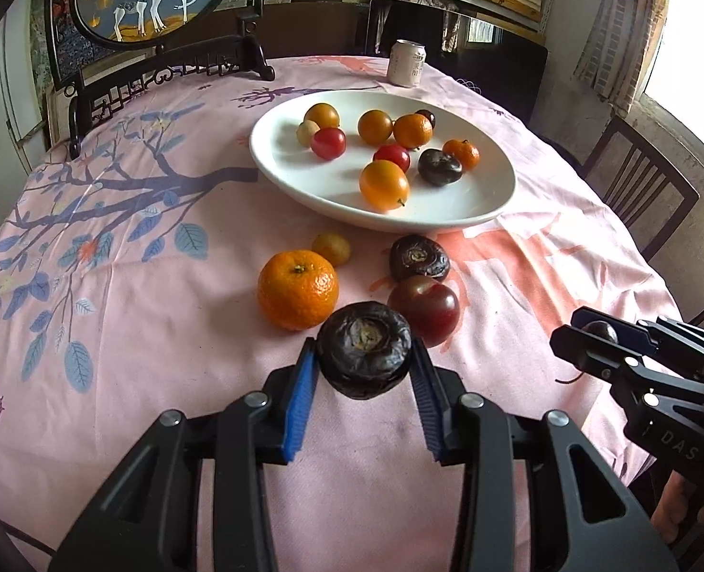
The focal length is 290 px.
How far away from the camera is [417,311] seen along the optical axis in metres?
0.15

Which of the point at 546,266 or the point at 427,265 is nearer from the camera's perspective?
the point at 427,265

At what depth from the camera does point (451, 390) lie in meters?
0.09

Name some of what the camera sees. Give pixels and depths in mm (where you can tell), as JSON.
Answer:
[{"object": "mandarin", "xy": [298, 289], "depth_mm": 146}, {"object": "dark red plum", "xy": [425, 308], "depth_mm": 146}, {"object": "drink can", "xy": [407, 62], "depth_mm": 408}, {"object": "small yellow-brown fruit", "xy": [332, 249], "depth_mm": 181}, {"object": "white plate", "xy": [482, 206]}, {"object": "dark wrinkled fruit", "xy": [363, 356], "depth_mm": 111}]

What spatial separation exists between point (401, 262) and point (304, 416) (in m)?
0.12

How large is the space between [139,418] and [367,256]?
18.2 cm

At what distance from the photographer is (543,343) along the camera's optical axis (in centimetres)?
17.5

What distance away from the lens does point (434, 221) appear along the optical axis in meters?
0.18

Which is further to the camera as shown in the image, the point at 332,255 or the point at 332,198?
the point at 332,198

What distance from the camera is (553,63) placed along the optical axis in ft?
3.07

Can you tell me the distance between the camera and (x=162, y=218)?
0.672ft

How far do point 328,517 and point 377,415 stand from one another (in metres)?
0.06

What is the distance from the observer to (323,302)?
15.1 cm

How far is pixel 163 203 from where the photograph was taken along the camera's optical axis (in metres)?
0.21

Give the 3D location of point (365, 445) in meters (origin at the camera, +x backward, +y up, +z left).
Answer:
(-0.133, -0.081, -0.006)

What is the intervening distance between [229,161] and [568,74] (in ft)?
5.51

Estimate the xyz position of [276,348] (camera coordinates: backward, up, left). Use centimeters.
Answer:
(-15.9, -3.5, 4.2)

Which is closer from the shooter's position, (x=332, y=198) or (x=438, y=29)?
(x=332, y=198)
